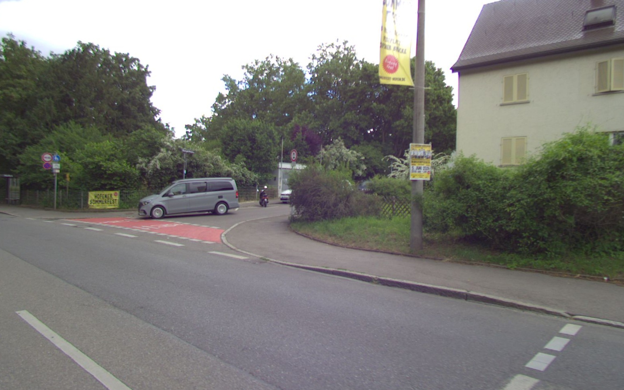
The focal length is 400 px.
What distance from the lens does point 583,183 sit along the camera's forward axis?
759 centimetres

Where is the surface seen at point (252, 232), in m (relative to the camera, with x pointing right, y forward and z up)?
(-2.27, 15.34, -1.39)

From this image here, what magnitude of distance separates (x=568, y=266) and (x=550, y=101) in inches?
517

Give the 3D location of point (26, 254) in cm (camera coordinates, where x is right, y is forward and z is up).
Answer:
(-720, 998, -146)

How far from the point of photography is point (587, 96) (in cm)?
1735

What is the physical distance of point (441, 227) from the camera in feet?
32.1

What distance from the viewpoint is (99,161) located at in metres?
23.5

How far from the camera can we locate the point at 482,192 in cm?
918

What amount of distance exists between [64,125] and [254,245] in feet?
93.4

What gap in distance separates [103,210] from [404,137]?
34941 millimetres

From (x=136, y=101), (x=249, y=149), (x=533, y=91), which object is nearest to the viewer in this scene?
(x=533, y=91)

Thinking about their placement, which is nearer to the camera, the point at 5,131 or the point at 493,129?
the point at 493,129

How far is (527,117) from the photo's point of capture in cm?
1880

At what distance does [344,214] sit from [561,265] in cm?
725

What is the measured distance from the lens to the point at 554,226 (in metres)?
8.23

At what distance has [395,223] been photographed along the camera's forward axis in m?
12.7

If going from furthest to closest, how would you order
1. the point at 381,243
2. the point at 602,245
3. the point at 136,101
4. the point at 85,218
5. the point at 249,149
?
the point at 136,101, the point at 249,149, the point at 85,218, the point at 381,243, the point at 602,245

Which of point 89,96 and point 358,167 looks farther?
point 358,167

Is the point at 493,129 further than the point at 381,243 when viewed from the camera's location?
Yes

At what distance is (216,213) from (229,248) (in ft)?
31.5

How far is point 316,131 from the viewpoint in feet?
163

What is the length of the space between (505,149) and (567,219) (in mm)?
12479

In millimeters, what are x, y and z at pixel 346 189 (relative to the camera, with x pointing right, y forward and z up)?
(1242, 14768, 211)
